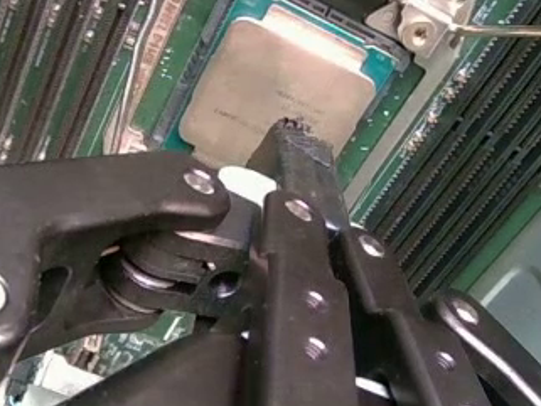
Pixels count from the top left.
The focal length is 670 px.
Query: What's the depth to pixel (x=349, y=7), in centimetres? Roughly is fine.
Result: 17 centimetres
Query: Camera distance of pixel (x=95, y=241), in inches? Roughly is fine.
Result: 4 inches
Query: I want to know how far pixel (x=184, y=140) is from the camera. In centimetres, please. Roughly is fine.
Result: 19 centimetres
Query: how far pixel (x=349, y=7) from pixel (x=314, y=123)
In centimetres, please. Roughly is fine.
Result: 3 centimetres
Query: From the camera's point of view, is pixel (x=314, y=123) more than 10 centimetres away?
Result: yep
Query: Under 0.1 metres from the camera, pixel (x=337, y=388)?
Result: yep
